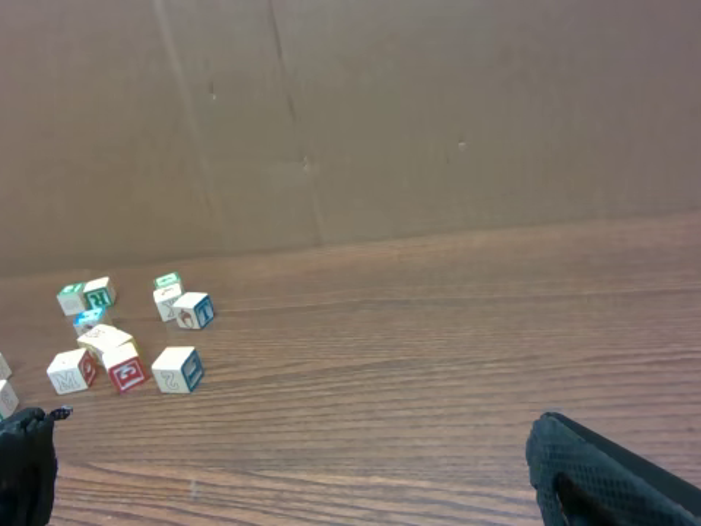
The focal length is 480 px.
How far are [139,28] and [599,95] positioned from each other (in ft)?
1.77

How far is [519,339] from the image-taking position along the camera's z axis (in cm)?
40.9

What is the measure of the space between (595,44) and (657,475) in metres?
0.55

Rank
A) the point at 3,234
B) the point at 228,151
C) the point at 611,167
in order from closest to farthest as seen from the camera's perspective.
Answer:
the point at 611,167
the point at 228,151
the point at 3,234

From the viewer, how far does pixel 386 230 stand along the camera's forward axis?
2.083ft

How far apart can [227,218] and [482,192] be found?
344mm

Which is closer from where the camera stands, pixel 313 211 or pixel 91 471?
pixel 91 471

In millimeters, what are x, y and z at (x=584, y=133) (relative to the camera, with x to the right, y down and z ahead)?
(259, -144, 552)

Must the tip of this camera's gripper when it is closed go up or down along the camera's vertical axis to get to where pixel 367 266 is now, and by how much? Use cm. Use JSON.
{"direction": "up", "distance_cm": 3.0}

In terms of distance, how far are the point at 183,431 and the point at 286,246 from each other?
13.55 inches

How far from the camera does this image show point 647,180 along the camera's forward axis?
0.57 meters

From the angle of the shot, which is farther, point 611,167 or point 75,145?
point 75,145

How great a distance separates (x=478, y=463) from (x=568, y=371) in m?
0.11

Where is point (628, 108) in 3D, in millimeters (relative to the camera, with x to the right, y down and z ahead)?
(296, -165, 535)

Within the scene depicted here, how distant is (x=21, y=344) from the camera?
542 millimetres

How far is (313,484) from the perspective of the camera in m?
0.31

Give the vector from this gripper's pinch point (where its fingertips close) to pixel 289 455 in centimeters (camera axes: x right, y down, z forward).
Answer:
(-3.3, 10.1, 23.8)

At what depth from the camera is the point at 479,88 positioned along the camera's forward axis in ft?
1.78

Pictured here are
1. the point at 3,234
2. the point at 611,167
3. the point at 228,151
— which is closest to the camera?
the point at 611,167

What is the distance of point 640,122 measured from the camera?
0.54 m

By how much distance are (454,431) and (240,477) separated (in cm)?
15.0

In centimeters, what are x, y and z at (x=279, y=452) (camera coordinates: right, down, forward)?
(-5.1, 13.5, 33.5)

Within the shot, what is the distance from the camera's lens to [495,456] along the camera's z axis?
1.010ft

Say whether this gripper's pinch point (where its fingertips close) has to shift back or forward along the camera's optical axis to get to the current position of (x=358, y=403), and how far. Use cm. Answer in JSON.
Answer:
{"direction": "forward", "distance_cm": 27.3}

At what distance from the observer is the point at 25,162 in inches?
26.88

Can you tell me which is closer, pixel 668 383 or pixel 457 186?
pixel 668 383

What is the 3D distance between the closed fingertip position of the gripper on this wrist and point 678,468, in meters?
0.28
